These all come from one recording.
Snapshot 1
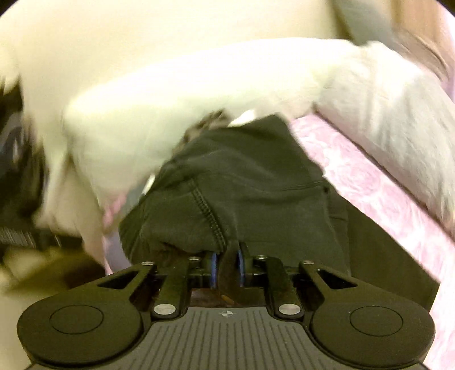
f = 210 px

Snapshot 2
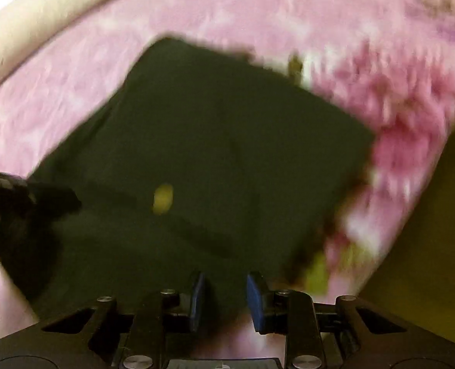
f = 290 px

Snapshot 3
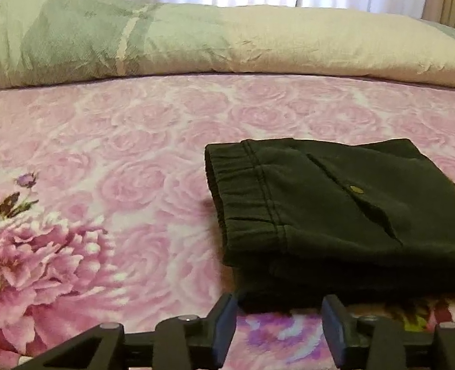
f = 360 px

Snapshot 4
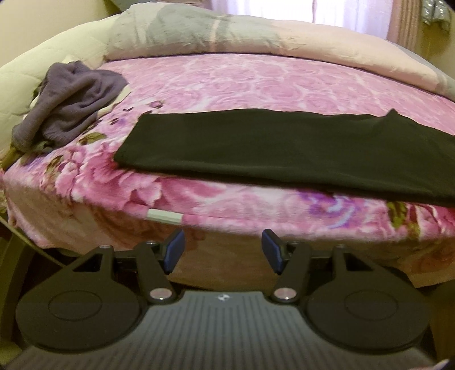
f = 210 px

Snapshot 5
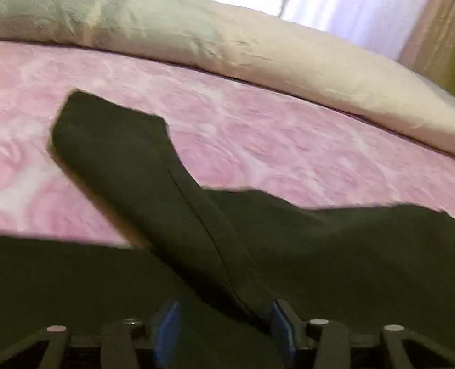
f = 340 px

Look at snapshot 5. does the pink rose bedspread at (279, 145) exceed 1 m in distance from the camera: No
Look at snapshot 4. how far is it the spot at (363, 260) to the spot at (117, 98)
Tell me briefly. Looks like 0.555 m.
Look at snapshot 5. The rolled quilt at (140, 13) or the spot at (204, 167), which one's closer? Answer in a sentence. The spot at (204, 167) sits closer.
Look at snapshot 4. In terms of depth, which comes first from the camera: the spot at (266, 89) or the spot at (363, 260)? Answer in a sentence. The spot at (363, 260) is closest.
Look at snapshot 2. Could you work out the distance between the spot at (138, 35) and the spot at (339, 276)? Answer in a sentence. My estimate is 0.443 m.
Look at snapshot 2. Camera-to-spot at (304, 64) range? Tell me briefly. Depth: 0.298 m.
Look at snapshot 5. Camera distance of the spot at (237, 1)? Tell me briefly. About 1.699 m.
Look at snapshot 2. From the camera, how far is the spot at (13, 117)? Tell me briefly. Roughly 0.378 m.
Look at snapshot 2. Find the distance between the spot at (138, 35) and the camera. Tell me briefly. 0.412 m.
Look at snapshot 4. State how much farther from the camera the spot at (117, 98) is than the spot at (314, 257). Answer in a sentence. The gap is 0.370 m.
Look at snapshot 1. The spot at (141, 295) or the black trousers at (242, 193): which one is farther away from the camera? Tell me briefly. Looks like the black trousers at (242, 193).
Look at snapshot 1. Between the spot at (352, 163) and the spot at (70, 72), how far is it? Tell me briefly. Approximately 0.899 m.
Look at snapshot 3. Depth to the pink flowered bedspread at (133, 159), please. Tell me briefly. Somewhere near 0.523 m.
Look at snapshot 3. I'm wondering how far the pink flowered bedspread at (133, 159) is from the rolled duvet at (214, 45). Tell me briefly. roughly 0.454 m
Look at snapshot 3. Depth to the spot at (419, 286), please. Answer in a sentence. I'd estimate 0.284 m.
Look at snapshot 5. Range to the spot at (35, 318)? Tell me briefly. 0.169 m or so.
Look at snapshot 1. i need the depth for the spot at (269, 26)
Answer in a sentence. The depth is 0.619 m.
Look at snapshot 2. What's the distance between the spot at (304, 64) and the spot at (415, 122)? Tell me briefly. Best guess: 0.136 m.
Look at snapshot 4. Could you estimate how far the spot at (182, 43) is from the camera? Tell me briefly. 0.740 m, roughly.
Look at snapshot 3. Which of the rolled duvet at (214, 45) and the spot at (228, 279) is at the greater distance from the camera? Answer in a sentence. My answer is the rolled duvet at (214, 45).
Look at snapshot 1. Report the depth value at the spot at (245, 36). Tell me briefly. Maybe 0.613 m.
